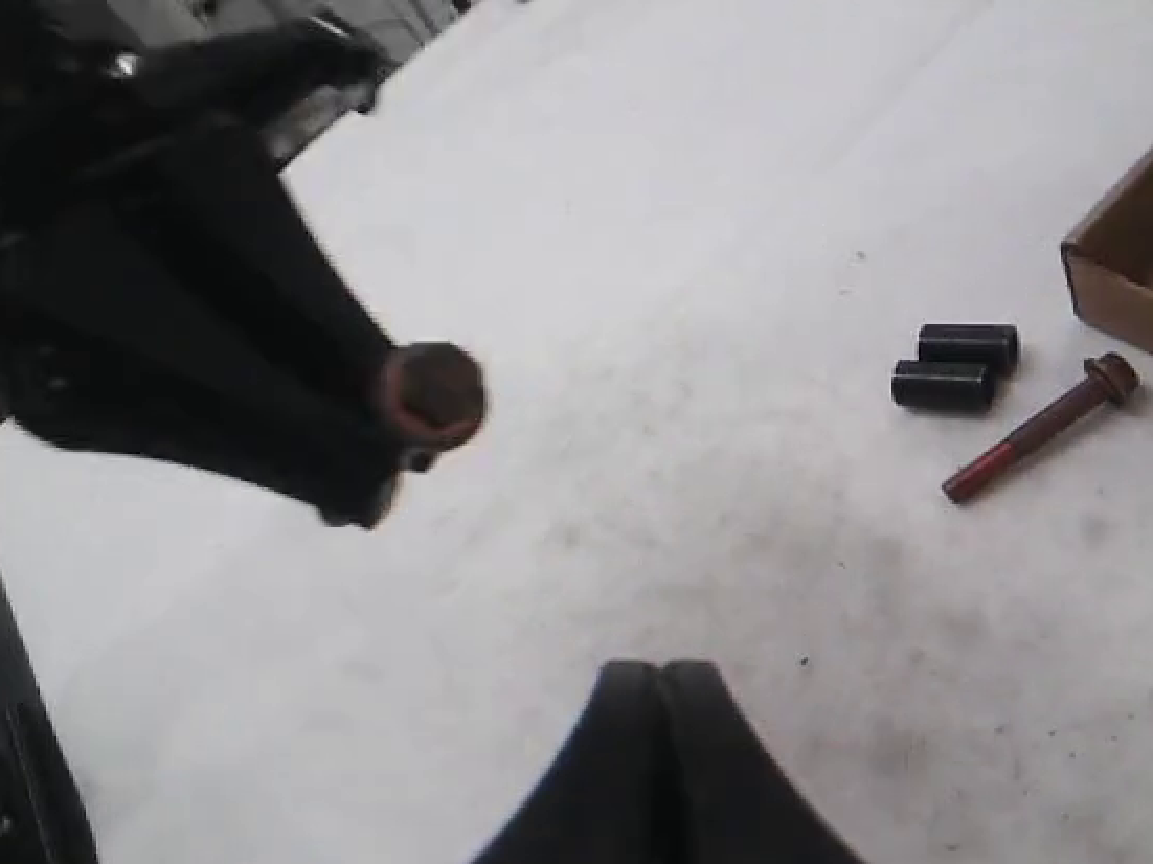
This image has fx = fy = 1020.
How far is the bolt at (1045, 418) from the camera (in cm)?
33.5
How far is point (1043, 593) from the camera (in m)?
0.329
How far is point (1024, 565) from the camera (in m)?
0.337
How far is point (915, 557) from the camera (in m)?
0.355
